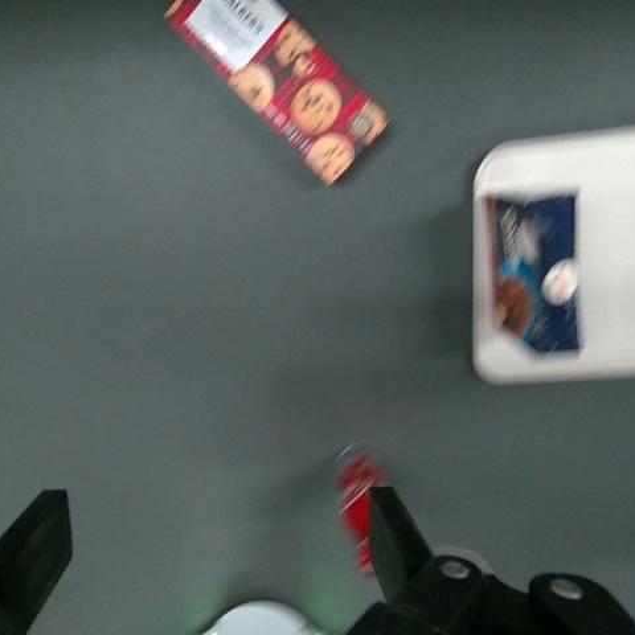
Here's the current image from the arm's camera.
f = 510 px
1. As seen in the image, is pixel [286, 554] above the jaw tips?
no
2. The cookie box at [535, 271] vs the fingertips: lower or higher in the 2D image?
higher
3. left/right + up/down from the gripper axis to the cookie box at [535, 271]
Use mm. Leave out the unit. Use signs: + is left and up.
-270, 49
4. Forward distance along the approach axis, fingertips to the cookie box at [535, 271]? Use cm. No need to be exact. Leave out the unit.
31
